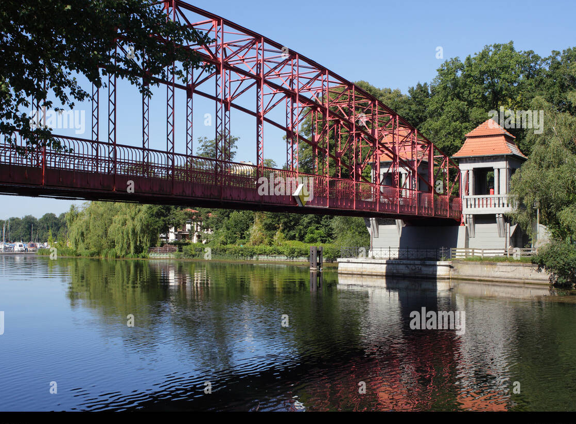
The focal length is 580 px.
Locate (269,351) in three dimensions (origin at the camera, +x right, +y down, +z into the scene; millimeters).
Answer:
(-675, 5224, 21770)

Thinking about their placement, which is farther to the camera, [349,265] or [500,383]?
[349,265]

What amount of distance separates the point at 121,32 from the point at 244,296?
24.5 meters

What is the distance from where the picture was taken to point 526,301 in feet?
117

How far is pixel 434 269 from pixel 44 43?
1617 inches

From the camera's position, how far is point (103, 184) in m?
23.7

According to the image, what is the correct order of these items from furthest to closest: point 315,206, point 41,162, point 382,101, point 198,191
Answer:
point 382,101, point 315,206, point 198,191, point 41,162

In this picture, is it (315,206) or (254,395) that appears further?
(315,206)

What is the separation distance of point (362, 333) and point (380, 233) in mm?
33695

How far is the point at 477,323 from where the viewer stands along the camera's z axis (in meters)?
28.0

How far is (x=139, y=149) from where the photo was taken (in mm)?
25268

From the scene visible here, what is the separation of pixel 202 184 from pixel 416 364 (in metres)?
13.4

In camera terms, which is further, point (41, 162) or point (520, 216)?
point (520, 216)

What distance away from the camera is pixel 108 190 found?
77.8 feet

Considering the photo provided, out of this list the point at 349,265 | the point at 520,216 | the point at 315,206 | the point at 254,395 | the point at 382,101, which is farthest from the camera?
the point at 382,101

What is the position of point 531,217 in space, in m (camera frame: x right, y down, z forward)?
(18.51, 0.43, 44.26)

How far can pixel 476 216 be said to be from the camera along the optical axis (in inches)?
2092

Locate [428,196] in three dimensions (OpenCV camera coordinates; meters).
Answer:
(12.27, -1.35, 50.80)

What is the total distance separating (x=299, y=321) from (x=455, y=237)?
29813 millimetres

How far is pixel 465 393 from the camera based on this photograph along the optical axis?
16527 mm

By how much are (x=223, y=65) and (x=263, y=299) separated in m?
14.9

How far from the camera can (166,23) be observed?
1712 cm

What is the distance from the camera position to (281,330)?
85.9ft
